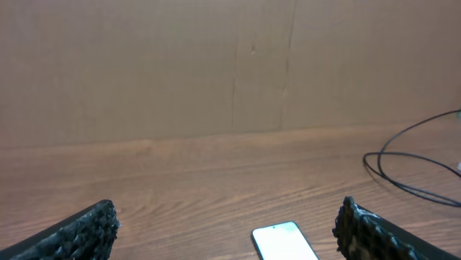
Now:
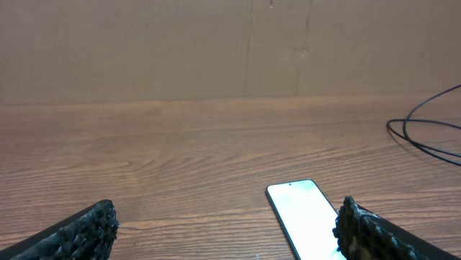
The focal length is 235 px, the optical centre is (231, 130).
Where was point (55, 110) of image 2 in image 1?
[47, 153]
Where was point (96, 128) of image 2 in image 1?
[88, 173]
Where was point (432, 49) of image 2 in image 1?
[400, 84]
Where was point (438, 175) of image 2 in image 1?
[408, 211]
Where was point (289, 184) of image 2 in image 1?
[273, 227]
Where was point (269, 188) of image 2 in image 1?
[254, 232]
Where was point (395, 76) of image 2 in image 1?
[370, 108]
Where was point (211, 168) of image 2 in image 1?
[200, 212]
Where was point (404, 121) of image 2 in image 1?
[379, 154]
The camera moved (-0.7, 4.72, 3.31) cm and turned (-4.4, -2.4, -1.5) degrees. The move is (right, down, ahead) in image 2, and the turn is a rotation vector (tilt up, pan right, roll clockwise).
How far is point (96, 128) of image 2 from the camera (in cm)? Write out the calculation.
Same point in image 1: (88, 173)
Lens distortion: small
With the camera's turn undone = (88, 173) rotated by (4.4, 2.4, 1.5) degrees = (102, 150)
Shift in y = 150 - 128 = 22 px
Pixels from centre = 150 - 130 = 20 px
Depth = (focal length * move down - pixels from centre * move ahead) / shift = (235 * 4.72 - 20 * 3.31) / 22 = (1109.2 - 66.2) / 22 = 1043 / 22 = 47.4 cm
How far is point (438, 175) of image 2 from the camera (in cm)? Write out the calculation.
Same point in image 1: (408, 211)
Lens distortion: small
With the camera's turn undone = (408, 211) rotated by (4.4, 2.4, 1.5) degrees = (417, 198)
Shift in y = 198 - 175 = 23 px
Pixels from centre = 198 - 130 = 68 px
Depth = (focal length * move down - pixels from centre * move ahead) / shift = (235 * 4.72 - 68 * 3.31) / 23 = (1109.2 - 225.08) / 23 = 884.12 / 23 = 38.4 cm
